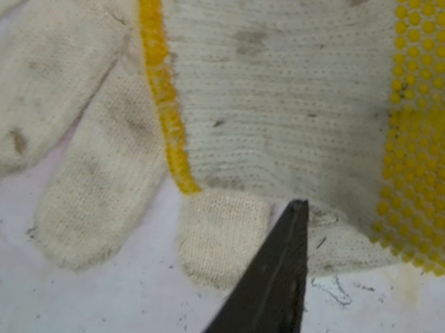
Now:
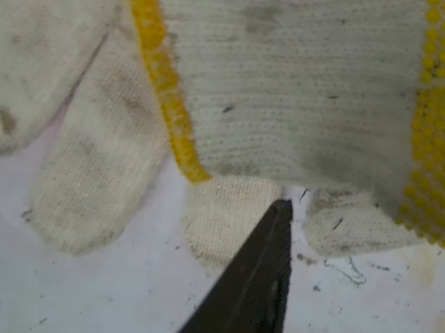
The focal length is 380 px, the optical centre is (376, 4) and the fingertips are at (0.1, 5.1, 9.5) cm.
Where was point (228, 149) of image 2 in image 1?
[217, 163]
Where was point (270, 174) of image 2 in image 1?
[255, 190]
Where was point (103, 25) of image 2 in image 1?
[113, 52]
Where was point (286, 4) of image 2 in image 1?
[272, 29]
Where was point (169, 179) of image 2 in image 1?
[166, 198]
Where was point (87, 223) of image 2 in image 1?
[87, 240]
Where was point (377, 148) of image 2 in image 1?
[351, 166]
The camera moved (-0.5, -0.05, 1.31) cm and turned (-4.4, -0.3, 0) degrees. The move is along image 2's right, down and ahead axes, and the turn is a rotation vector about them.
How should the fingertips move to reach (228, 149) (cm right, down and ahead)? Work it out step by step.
Match in image 1: (217, 163)
Lens distortion: small
Corrected for the turn = (217, 163) rotated by (4.4, 0.3, 0) degrees = (224, 129)
Parallax in y = 129 - 149 = -20 px
Pixels from centre = 129 - 4 = 125 px
Depth = (focal length × move down - pixels from centre × move ahead) / parallax = (380 × (-0.05) - 125 × 1.31) / (-20) = (-19 - 163.75) / (-20) = -182.75 / (-20) = 9.1 cm
Right of the camera ≈ -3.6 cm
Down from the camera ≈ 3.3 cm
Offset = (right, down, depth) - fingertips = (-3.6, 3.3, 9.1) - (0.1, 5.1, 9.5) = (-3.7, -1.8, -0.4) cm
Between the fingers? maybe
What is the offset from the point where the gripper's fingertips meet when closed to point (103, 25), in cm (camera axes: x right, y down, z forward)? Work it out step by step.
Match in image 1: (113, 52)
Lens distortion: small, but non-square pixels can throw off triangulation
Depth ≈ 10.9 cm
Right of the camera = (x - centre x) × depth / focal length = (103 - 376) × 10.9 / 380 = -7.8 cm
Down from the camera = (y - centre y) × depth / focal length = (25 - 4) × 10.9 / 380 = 0.6 cm
Offset = (right, down, depth) - fingertips = (-7.8, 0.6, 10.9) - (0.1, 5.1, 9.5) = (-7.9, -4.5, 1.4) cm
Between the fingers? no
